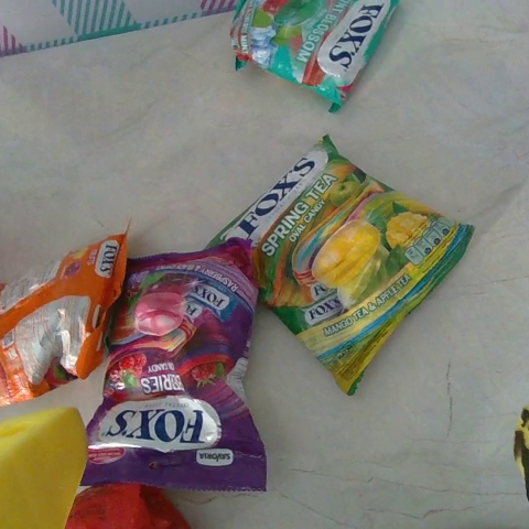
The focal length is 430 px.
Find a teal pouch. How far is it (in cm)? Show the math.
Location: (314, 33)
Endpoints: (237, 55), (371, 55)
Apparent size = 371 - 237 = 134 px
Real size ≈ 12.0 cm
Depth = focal length × real size / apparent size = 430 × 12.0 / 134 = 38.5 cm
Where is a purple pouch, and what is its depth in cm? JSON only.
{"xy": [177, 386], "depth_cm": 27.2}
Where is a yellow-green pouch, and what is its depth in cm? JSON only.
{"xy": [347, 259], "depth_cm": 28.3}
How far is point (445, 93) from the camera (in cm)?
35.3
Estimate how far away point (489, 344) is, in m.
0.272
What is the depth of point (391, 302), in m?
0.272
